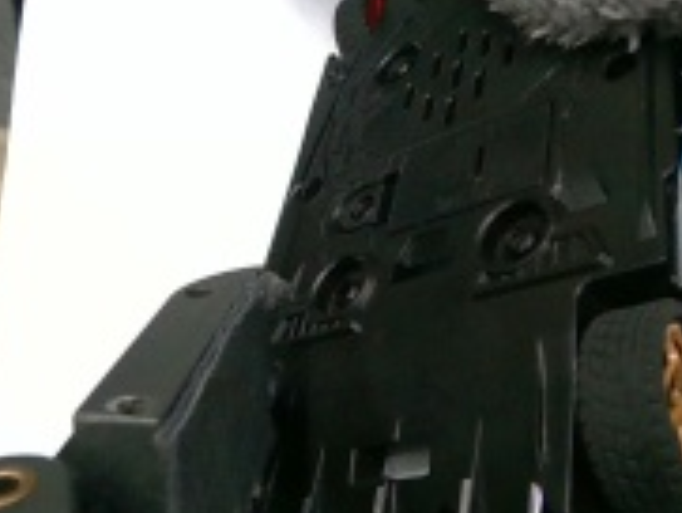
Judging by eye, the black toy car at x=503, y=284 is 8.2 cm from the camera.
Relative to the camera, the gold-spoked wheel at x=672, y=405 sits at a depth of 6.7 cm.
The spot at x=186, y=111 is at a depth of 17.5 cm.
The difference in camera distance, the spot at x=405, y=167 minus the spot at x=367, y=443, is 2.3 cm.
The distance from the camera to the spot at x=126, y=69 is 18.3 cm.
Of the spot at x=318, y=314 and the spot at x=412, y=50, the one sitting further away is the spot at x=412, y=50.
Relative to the camera, the spot at x=201, y=507 sits at a depth of 7.2 cm.
